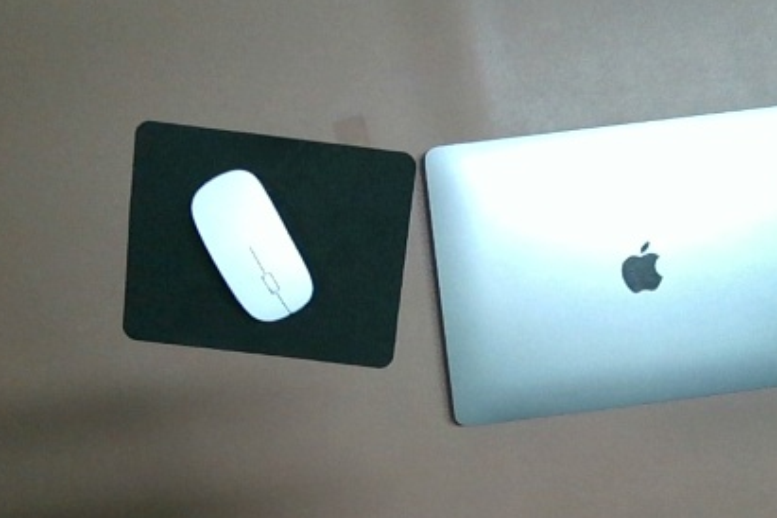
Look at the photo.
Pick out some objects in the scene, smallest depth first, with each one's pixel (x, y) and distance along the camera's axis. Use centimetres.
white computer mouse: [233, 212], 52.2 cm
black mouse pad: [346, 208], 54.2 cm

